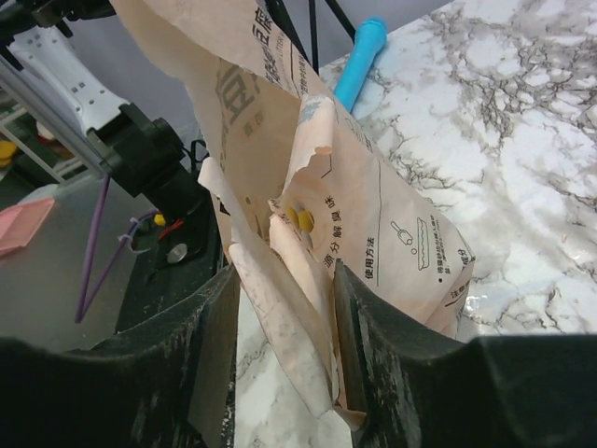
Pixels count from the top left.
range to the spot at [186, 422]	3 in
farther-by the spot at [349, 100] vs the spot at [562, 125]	6 in
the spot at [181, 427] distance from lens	3 in
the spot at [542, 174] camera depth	12 in
